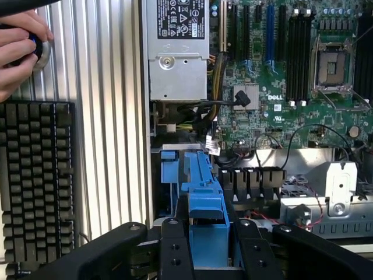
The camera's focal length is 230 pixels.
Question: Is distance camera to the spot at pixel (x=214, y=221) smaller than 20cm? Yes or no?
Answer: yes

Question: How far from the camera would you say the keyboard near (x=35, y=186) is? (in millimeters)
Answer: 402

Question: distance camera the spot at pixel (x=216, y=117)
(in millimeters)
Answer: 356

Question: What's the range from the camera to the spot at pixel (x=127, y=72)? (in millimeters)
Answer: 412

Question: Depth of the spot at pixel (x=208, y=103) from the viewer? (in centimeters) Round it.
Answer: 32

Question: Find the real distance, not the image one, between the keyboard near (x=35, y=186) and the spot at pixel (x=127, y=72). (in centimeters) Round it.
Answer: 26

